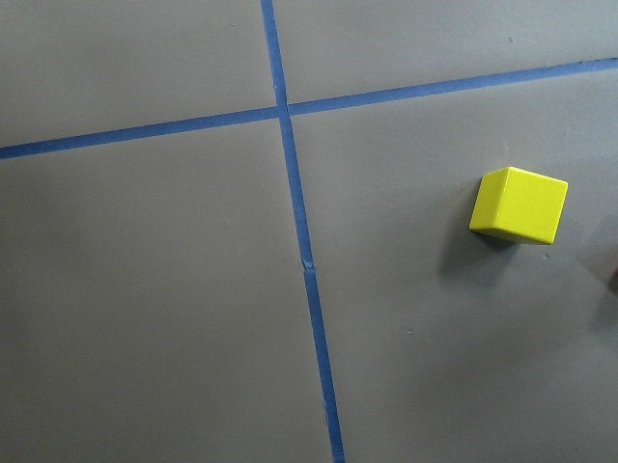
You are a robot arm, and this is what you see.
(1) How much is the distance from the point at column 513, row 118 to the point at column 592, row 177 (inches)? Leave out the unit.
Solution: 3.4
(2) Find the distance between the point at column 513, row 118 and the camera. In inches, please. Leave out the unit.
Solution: 15.3
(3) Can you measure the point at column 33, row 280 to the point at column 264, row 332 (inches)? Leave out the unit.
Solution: 7.7
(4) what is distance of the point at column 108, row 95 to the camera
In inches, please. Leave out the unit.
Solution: 14.8
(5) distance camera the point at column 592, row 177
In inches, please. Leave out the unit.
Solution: 15.4
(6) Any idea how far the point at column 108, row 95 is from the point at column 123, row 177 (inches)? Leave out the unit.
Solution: 2.8
